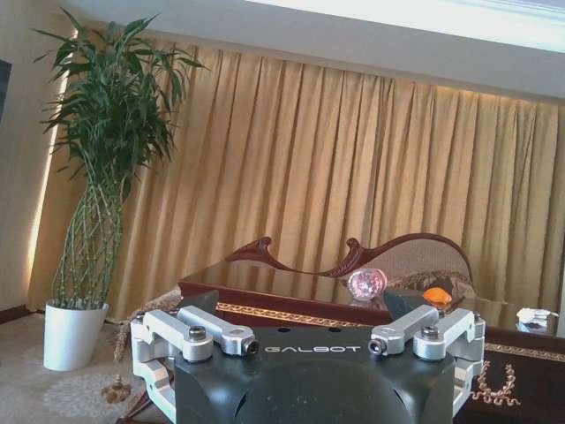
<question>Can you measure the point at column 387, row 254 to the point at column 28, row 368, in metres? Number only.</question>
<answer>2.18</answer>
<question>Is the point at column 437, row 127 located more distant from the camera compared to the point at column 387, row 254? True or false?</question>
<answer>True</answer>
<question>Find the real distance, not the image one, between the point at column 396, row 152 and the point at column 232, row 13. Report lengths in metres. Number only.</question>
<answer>1.61</answer>
